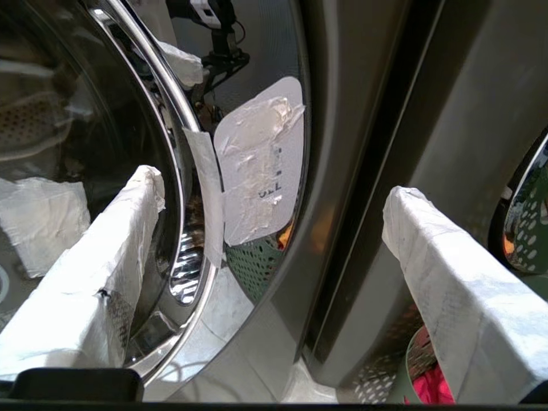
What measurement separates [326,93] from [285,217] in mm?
80

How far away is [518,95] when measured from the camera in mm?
233

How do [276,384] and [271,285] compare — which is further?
[276,384]

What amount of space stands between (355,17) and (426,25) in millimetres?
60

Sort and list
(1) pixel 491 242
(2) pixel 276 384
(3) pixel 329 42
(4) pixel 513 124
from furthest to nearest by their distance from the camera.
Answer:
(2) pixel 276 384 → (1) pixel 491 242 → (4) pixel 513 124 → (3) pixel 329 42

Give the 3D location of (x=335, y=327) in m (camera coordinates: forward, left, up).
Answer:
(0.448, -0.072, -0.145)

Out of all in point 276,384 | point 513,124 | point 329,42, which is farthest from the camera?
point 276,384

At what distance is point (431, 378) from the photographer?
1.726ft

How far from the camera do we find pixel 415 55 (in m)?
0.22

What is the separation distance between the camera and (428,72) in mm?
223

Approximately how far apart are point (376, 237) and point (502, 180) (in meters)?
0.10

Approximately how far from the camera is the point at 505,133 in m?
0.25

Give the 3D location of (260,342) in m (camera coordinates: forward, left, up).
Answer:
(0.374, 0.015, -0.138)

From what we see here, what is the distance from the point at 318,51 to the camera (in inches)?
6.72

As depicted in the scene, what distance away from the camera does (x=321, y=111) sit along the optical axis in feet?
0.65

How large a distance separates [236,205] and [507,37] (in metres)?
0.17

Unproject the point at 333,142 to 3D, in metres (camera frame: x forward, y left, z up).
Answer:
(0.215, -0.033, 0.036)

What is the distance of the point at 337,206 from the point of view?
0.27 metres

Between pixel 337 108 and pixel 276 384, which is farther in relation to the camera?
pixel 276 384

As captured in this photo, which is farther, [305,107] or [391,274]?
[391,274]

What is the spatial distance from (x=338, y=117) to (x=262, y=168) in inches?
1.98

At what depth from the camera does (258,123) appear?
17.2 cm
